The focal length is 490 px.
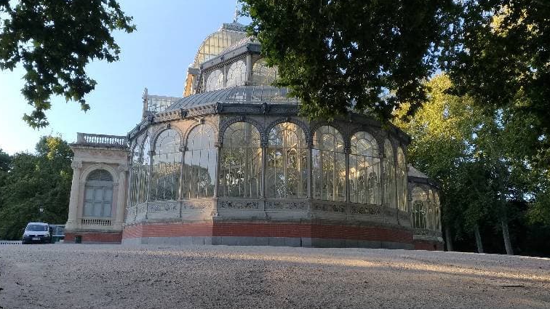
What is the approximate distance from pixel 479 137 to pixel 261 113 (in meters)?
21.8

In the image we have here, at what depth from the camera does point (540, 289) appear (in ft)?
30.3

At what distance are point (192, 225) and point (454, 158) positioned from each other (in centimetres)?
2659

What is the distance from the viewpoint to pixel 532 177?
98.8 feet

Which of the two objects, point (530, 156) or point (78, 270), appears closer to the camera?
point (78, 270)

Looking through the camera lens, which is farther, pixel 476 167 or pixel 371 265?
pixel 476 167

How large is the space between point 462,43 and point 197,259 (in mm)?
8015

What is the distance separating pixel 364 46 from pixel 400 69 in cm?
94

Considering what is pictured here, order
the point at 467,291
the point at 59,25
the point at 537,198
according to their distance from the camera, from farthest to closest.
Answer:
1. the point at 537,198
2. the point at 467,291
3. the point at 59,25

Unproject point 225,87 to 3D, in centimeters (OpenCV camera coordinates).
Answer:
(-274, -373, 2724)

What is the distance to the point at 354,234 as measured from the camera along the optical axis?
21442 millimetres

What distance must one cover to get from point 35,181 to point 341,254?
42743mm

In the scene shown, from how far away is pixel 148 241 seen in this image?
21.9m

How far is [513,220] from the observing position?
141ft

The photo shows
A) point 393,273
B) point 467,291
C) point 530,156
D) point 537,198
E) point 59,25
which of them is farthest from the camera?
point 537,198

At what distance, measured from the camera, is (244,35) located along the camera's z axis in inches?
1399

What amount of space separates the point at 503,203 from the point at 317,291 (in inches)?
1311

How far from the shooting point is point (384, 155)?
23489 millimetres

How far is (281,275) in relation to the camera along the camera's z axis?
30.7 feet

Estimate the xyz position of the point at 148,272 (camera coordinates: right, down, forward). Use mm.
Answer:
(-2456, 2292, 9437)

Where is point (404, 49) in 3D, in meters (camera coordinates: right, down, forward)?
(2.63, -2.15, 10.04)

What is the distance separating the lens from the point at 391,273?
33.3 ft

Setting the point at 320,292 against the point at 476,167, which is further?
the point at 476,167
